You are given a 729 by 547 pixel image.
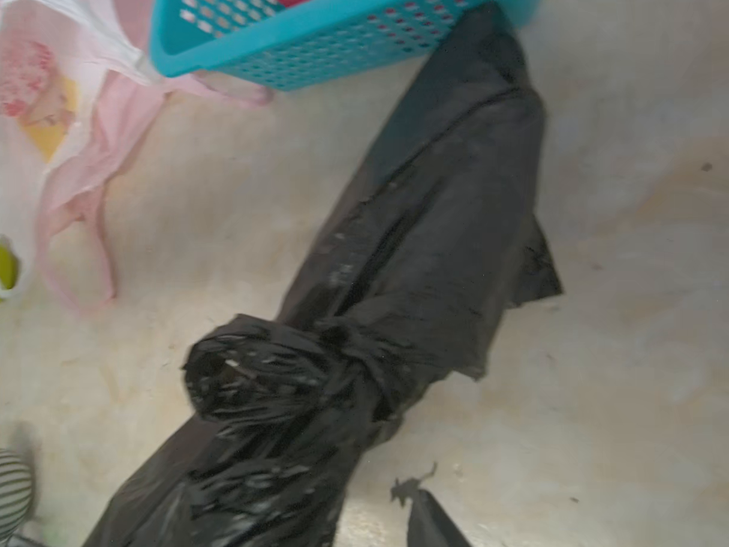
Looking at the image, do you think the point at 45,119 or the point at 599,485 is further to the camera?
the point at 45,119

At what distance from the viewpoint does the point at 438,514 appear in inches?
3.39

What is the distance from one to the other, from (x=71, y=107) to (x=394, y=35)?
374 millimetres

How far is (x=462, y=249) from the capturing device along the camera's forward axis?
0.156m

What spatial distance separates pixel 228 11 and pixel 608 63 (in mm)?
240

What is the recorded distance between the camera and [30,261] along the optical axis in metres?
0.367

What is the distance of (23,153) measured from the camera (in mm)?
392

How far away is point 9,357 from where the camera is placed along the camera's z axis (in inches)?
19.94

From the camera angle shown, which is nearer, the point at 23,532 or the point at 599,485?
the point at 599,485

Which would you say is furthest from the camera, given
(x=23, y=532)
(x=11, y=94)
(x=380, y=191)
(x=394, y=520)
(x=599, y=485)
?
(x=23, y=532)

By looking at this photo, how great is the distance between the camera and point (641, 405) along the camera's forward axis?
209 millimetres

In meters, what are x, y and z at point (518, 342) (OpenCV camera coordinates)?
(0.080, 0.035, 0.233)

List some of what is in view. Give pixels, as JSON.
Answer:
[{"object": "knot", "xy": [356, 360]}]

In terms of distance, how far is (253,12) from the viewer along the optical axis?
29.5 cm

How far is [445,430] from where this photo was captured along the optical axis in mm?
246

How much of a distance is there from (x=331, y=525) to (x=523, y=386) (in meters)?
0.126

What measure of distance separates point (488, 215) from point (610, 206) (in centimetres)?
9.8

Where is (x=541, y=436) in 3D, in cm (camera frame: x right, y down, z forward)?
(8.8, 7.8, 22.5)
